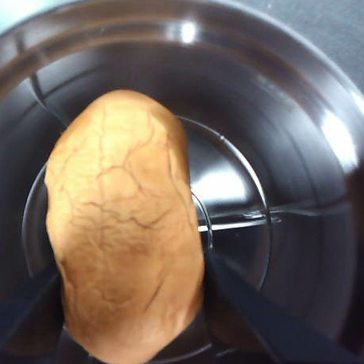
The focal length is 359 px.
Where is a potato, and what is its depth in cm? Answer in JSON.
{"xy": [125, 225], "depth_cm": 10.4}
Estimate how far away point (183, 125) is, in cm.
17.4
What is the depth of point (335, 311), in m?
0.118
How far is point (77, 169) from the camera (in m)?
0.109
